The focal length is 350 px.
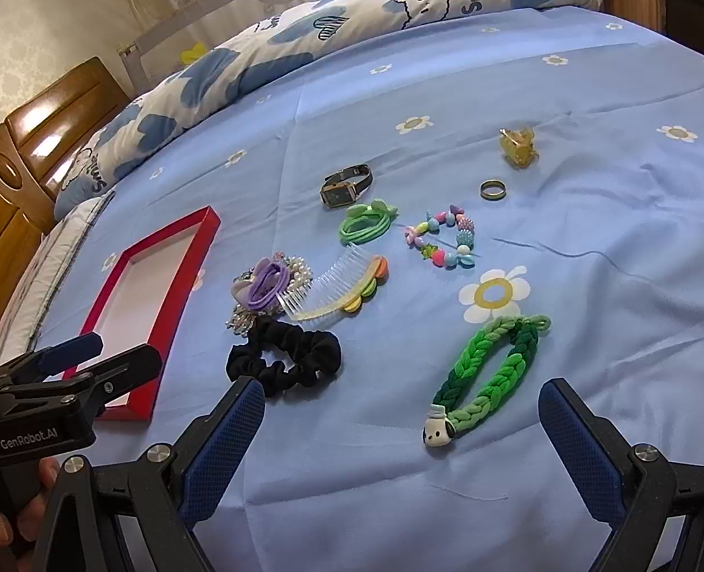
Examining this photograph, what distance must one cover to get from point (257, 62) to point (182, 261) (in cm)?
75.3

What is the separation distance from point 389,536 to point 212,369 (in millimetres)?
200

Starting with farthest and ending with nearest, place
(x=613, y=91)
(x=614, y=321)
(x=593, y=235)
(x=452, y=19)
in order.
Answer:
(x=452, y=19) → (x=613, y=91) → (x=593, y=235) → (x=614, y=321)

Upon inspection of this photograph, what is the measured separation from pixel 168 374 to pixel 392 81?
581 mm

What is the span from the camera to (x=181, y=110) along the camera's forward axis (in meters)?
0.873

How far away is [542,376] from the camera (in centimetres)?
16.7

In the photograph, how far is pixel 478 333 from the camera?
19.4cm

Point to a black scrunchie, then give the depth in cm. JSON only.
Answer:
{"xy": [283, 354], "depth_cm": 25.8}

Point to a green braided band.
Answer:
(485, 373)

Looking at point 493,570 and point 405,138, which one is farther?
point 405,138

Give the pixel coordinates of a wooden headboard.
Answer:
(13, 164)

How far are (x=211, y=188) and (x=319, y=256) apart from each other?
33.6 cm

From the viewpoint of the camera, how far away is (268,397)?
235mm

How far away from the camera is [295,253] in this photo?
339mm

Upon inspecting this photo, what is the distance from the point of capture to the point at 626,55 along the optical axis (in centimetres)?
38.3

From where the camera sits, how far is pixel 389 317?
24.2 centimetres

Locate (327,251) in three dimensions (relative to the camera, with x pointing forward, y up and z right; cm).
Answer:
(32.0, 3.2, -2.2)

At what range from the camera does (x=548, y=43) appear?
19.61 inches

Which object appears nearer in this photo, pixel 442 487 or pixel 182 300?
pixel 442 487

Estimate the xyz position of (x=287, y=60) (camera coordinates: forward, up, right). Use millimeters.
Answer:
(807, 619, -198)
